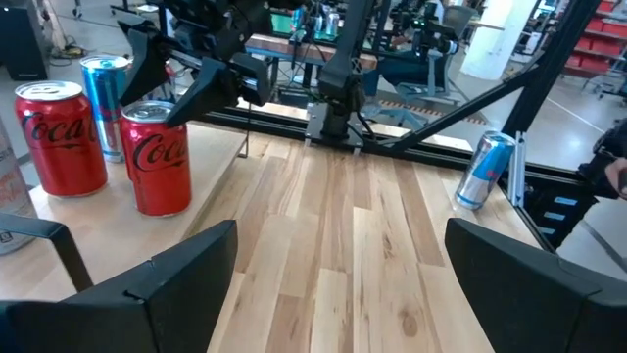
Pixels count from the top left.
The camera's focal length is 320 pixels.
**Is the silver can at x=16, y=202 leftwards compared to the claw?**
yes

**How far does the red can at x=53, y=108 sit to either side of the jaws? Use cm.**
left: 27.3cm

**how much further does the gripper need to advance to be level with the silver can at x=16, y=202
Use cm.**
about 16.5cm

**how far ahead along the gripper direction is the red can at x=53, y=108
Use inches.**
about 8.7in

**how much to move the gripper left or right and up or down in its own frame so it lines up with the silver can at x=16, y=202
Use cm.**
left: 28.4cm; down: 6.2cm

